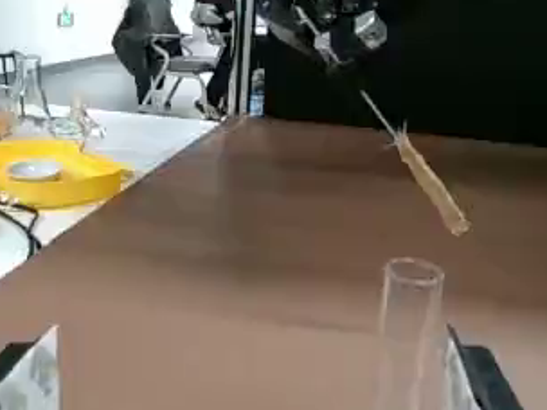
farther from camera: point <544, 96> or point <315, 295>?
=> Point <544, 96>.
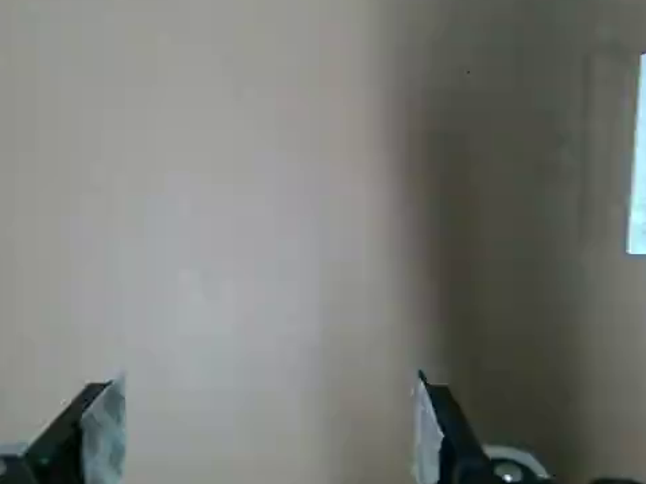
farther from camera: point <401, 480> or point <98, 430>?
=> Point <401, 480>.
